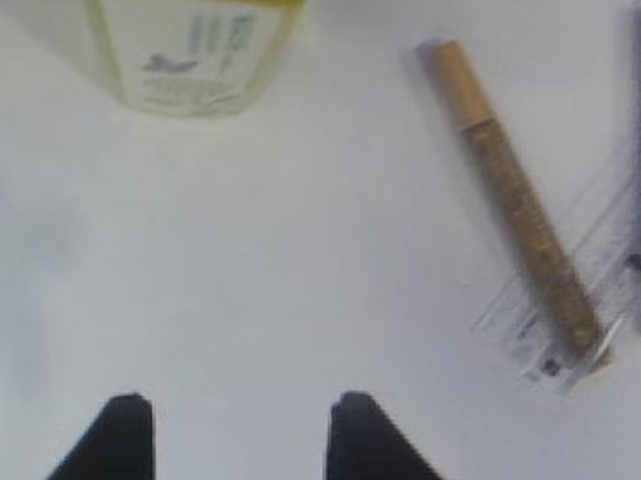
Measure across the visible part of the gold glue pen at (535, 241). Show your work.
True size ≈ 12.8 cm
Edge pixels: (442, 44), (596, 368)
Apparent size = √((596 - 442)² + (368 - 44)²) = 359 px
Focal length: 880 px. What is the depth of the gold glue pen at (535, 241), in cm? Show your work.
Distance = focal length × true size / apparent size = 880 × 12.8 / 359 = 31.4 cm
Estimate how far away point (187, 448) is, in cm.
30.7
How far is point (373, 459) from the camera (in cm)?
9.8
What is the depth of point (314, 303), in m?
0.314
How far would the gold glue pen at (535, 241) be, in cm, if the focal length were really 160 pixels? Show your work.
Distance = focal length × true size / apparent size = 160 × 12.8 / 359 = 5.7 cm
